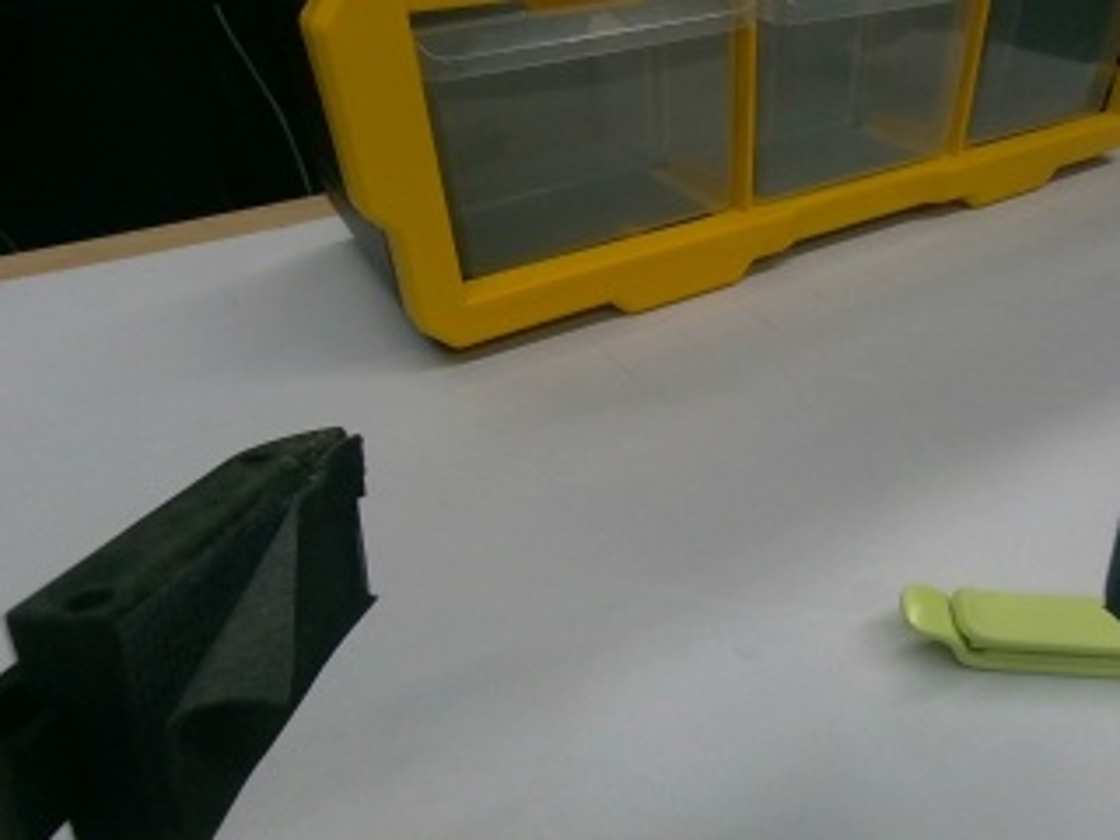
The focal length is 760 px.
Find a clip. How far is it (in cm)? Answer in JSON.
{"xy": [1027, 631], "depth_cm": 15.4}
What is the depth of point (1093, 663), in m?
0.154
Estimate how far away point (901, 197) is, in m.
0.340
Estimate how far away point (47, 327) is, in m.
0.301
